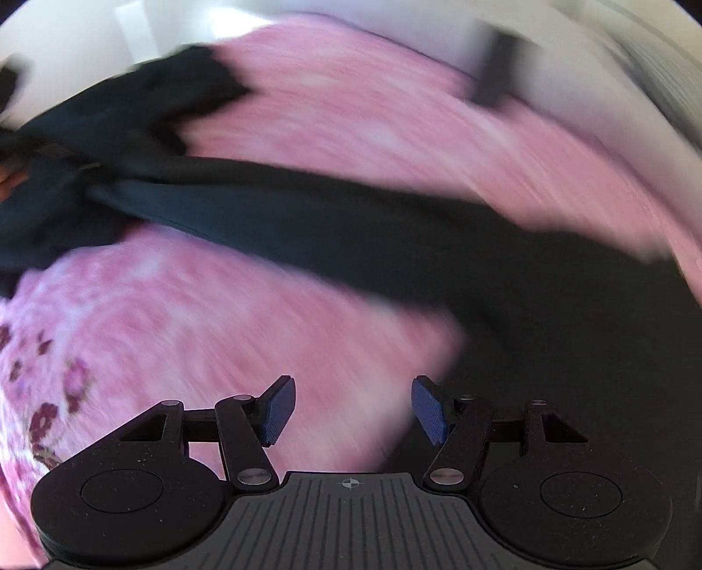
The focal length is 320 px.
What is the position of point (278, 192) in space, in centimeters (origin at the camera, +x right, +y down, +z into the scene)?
(-5.2, -8.8, 25.1)

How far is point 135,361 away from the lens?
21.2cm

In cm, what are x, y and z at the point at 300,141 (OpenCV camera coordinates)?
(-4.3, -16.6, 30.9)

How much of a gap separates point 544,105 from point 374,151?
11.54 inches

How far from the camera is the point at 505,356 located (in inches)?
7.96

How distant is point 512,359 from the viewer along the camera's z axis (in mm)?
200

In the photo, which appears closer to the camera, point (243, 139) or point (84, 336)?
point (84, 336)

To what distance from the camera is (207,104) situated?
36.1cm

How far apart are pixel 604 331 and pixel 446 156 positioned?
21.7 centimetres

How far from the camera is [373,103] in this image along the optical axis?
1.100ft

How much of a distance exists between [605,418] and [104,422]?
0.371 metres

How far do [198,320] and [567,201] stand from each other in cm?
35.5

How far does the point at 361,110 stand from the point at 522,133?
0.194 m

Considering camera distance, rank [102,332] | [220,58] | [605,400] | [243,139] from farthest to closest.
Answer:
1. [220,58]
2. [243,139]
3. [102,332]
4. [605,400]

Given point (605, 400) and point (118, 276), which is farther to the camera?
point (118, 276)

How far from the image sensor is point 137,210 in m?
0.265

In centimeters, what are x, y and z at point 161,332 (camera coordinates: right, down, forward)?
(-13.7, 2.3, 22.2)

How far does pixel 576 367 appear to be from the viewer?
0.615 feet

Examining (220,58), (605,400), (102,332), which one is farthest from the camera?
(220,58)

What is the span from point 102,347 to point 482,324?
0.299m

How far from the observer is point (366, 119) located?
32.0cm

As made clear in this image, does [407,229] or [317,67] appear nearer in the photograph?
[407,229]

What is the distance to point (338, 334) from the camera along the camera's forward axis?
21.7 centimetres
